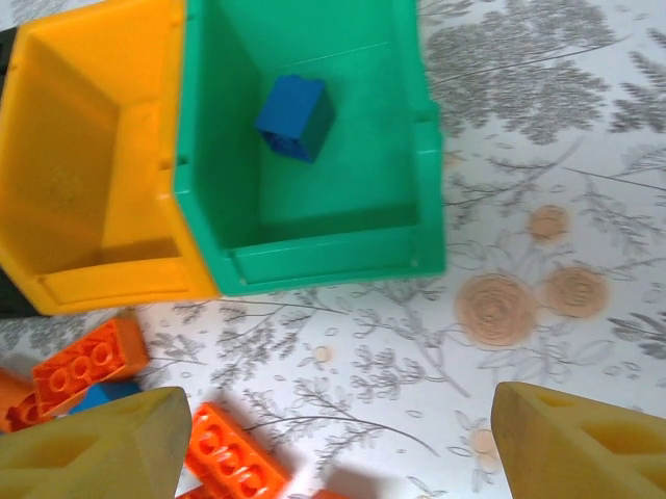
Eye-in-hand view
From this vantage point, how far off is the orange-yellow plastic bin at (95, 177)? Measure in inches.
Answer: 11.2 in
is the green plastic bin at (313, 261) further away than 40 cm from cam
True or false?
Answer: false
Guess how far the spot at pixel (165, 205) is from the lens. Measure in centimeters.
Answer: 19.2 cm
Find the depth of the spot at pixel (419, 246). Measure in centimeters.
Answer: 19.1 cm
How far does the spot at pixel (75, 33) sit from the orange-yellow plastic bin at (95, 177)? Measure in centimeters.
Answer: 9.1 cm
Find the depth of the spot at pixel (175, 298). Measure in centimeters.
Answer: 22.9 cm
